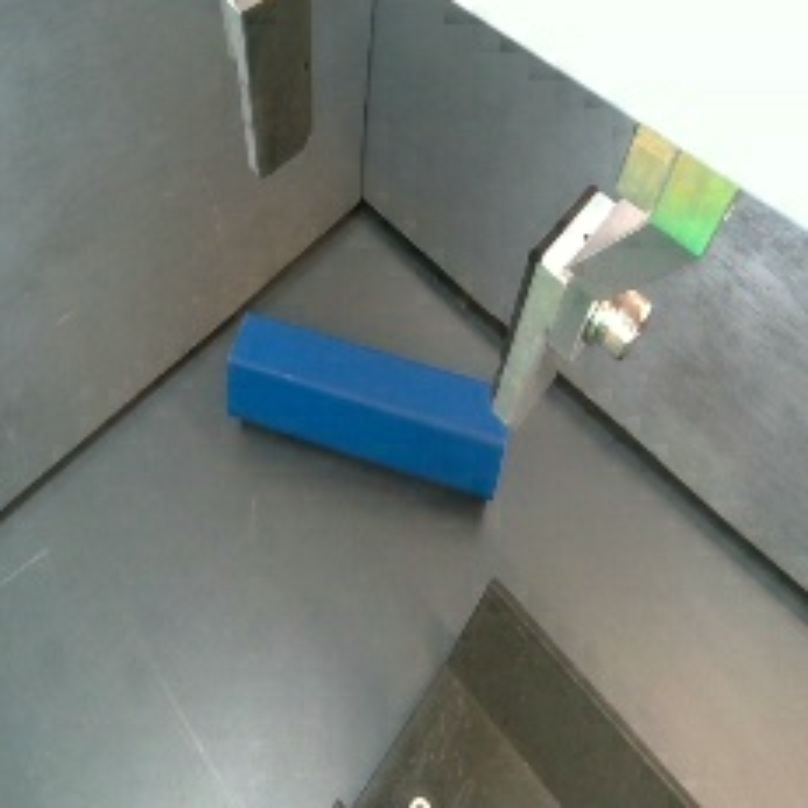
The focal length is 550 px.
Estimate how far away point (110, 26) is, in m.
0.313
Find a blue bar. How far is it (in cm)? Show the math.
Position in the image: (404, 414)
Endpoints: (227, 362), (505, 446)
Apparent span = √((505 − 227)² + (446 − 362)²) = 290 px
Physical span ≈ 14.9 cm
Depth = focal length × physical span ÷ apparent span = 550 × 14.9 ÷ 290 = 28.3 cm
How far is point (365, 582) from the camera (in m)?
0.287
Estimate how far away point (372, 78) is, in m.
0.406
